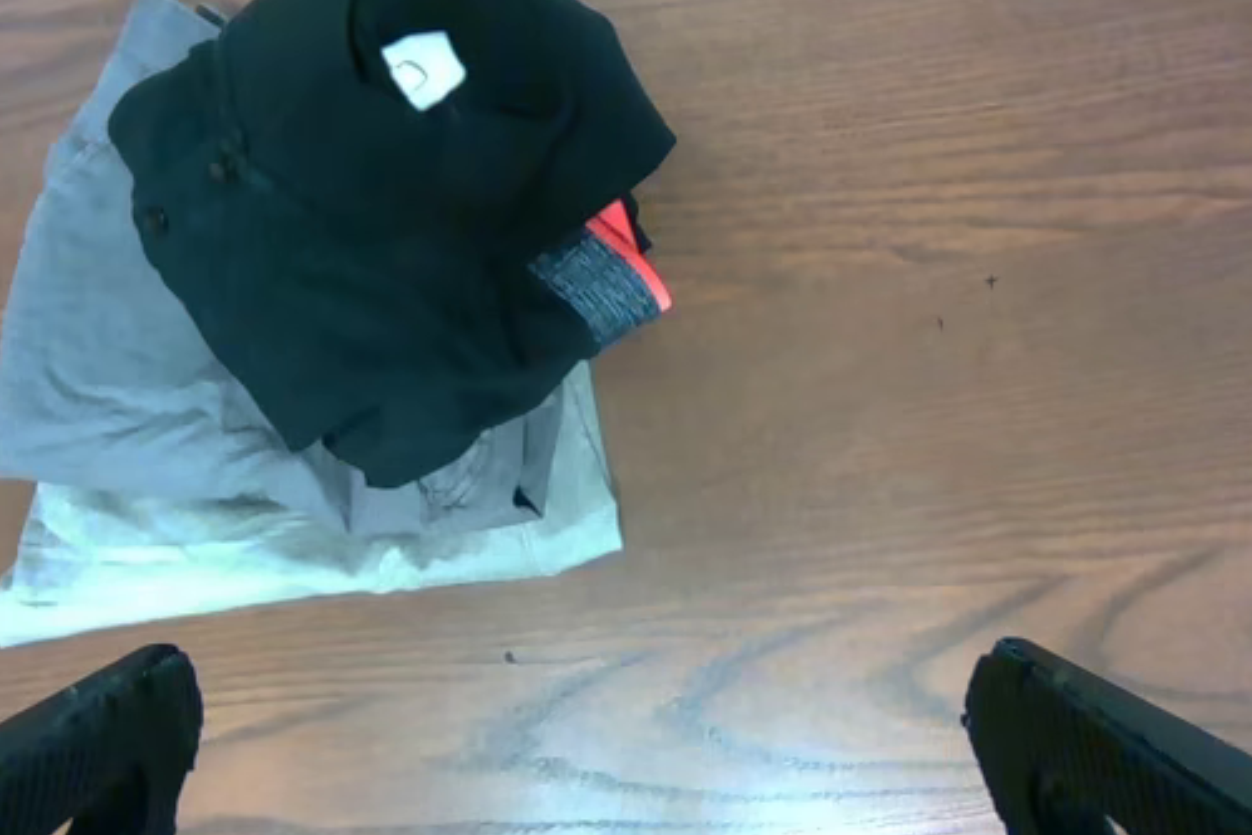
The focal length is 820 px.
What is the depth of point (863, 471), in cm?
44.1
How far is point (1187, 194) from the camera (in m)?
0.460
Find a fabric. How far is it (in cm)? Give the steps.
Pixel: (348, 217)
Edges: (204, 334), (619, 46)
Size in pixels = √((619 - 204)² + (334 - 46)²) = 505 px
Physical size ≈ 22.9 cm
Distance from the camera = focal length · physical size / size in pixels = 820 · 22.9 / 505 = 37.2 cm
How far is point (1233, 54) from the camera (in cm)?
47.5
